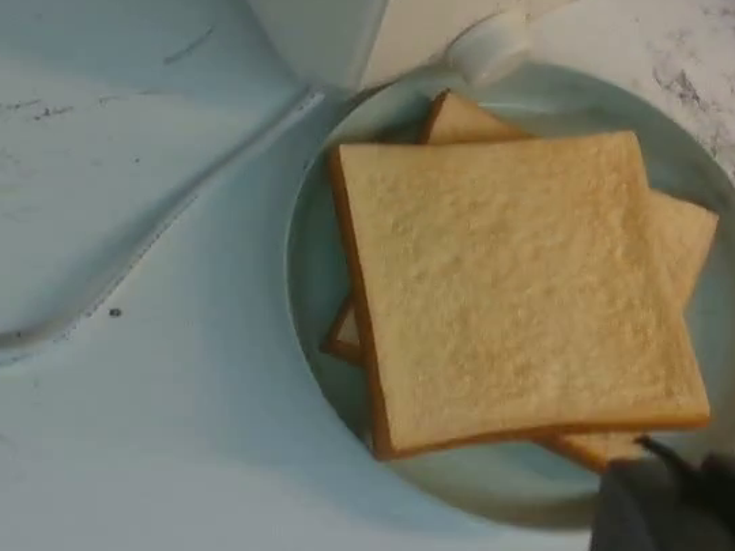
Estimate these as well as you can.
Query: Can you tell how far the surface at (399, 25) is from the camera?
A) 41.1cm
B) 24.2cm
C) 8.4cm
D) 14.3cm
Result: A
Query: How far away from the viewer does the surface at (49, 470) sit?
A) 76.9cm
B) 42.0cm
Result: B
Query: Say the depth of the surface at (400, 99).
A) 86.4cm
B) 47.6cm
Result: B
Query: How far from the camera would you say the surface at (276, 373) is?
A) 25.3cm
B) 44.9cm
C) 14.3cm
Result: B
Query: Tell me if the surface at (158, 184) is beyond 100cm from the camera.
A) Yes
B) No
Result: B
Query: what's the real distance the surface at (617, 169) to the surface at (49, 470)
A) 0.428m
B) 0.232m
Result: B
